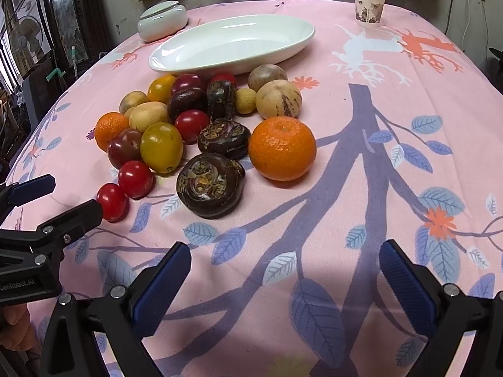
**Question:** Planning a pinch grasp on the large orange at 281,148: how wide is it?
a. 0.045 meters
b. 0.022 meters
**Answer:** a. 0.045 meters

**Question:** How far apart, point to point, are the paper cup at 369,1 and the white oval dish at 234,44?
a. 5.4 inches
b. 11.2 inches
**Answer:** b. 11.2 inches

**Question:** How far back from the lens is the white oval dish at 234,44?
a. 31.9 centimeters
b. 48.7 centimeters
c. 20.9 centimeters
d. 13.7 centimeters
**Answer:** a. 31.9 centimeters

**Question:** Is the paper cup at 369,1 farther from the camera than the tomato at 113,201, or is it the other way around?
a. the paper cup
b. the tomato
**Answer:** a. the paper cup

